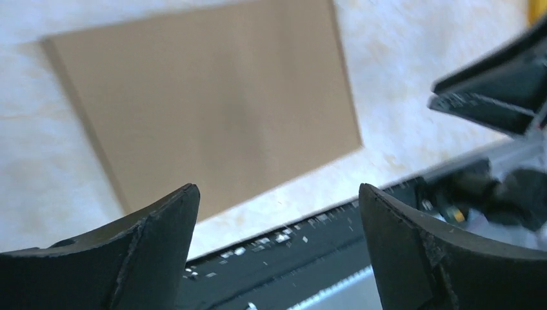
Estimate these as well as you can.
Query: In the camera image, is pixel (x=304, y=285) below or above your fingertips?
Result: Below
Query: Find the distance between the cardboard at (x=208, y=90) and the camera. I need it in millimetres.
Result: About 258mm
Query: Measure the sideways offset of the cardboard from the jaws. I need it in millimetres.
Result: 65mm to the left
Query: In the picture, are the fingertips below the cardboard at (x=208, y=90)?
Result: Yes
